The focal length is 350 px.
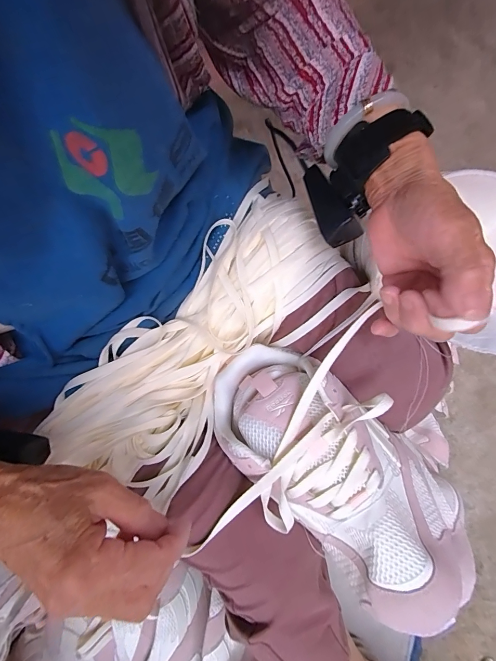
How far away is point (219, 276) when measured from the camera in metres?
0.322

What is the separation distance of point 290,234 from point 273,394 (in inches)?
5.80

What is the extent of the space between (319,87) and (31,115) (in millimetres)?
194

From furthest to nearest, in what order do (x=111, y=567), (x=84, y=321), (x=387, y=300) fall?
(x=84, y=321) → (x=387, y=300) → (x=111, y=567)

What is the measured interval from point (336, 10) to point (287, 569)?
427 mm

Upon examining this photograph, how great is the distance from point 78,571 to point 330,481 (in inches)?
6.74

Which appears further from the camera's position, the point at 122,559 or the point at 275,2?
the point at 275,2

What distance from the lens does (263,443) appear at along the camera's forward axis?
280 mm

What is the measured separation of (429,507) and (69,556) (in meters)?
0.261

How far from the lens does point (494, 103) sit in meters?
0.882

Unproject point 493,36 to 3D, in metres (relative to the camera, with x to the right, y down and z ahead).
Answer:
(0.665, -0.798, 0.949)

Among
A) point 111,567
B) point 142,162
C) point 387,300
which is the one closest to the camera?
point 111,567

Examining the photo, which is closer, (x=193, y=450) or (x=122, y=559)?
(x=122, y=559)

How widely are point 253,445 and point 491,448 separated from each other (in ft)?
1.899

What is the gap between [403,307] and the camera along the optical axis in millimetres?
232

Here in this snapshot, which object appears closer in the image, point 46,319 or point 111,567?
point 111,567

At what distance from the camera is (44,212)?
21.4cm

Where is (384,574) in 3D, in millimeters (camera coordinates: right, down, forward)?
(95, 169, 243)

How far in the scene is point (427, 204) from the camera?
0.210 m

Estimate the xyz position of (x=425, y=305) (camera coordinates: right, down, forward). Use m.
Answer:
(0.112, -0.016, 0.221)

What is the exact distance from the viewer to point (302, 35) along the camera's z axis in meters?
0.254

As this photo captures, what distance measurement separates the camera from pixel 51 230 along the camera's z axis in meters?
0.221

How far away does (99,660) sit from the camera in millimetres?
440
